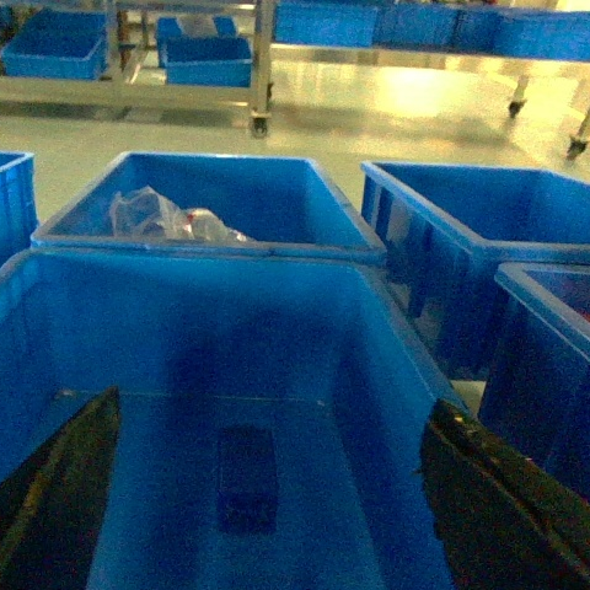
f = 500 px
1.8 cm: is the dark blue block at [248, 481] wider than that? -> Yes.
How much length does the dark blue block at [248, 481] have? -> 8.2 cm.
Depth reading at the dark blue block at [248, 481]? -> 36.7 cm.
